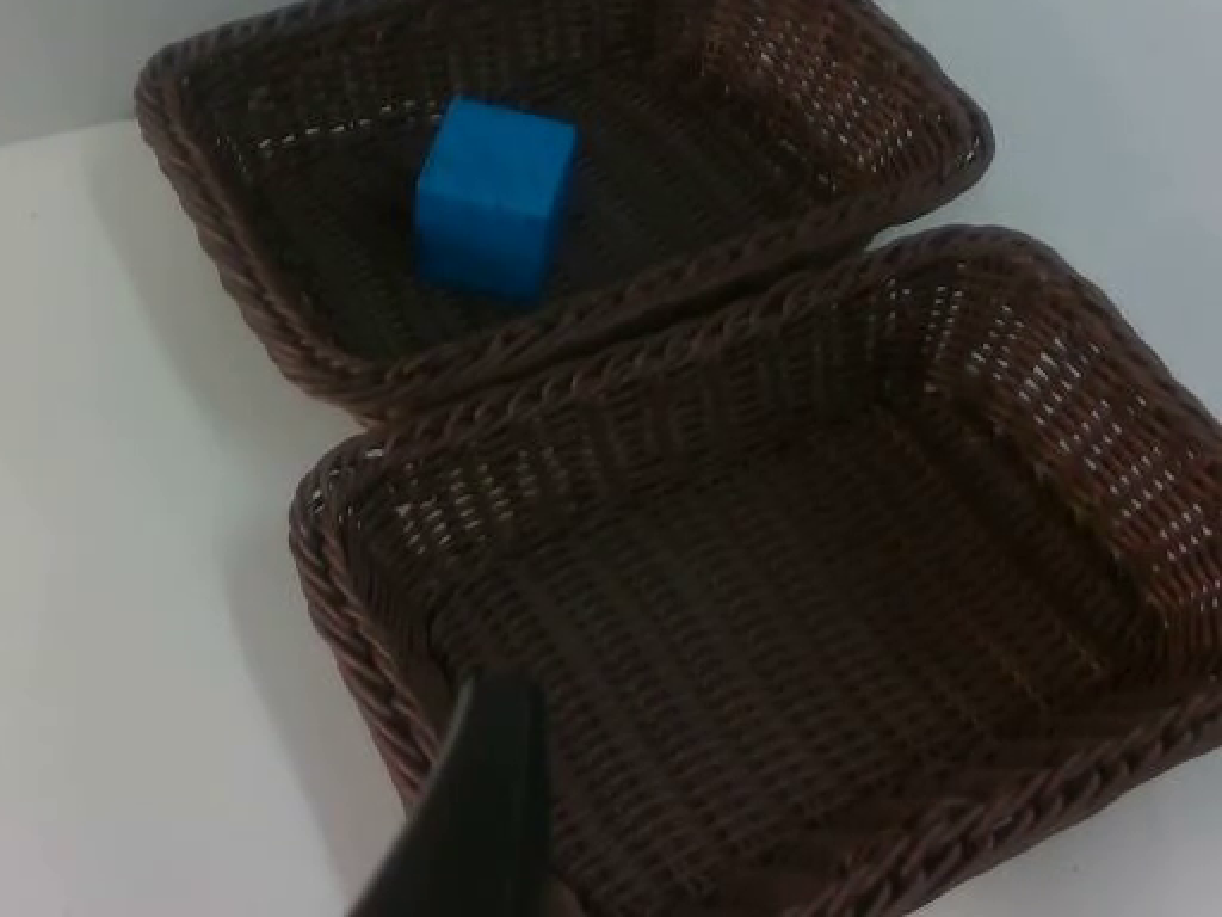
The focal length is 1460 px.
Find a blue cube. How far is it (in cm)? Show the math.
Position in the image: (500, 197)
Endpoints: (471, 293), (508, 108)
Apparent size = sqrt((508 - 471)^2 + (293 - 108)^2) = 189 px
True size ≈ 7.1 cm
Distance = focal length * true size / apparent size = 1460 * 7.1 / 189 = 54.8 cm
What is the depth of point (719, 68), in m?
0.649
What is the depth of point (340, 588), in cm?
42.9
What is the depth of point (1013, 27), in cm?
71.3
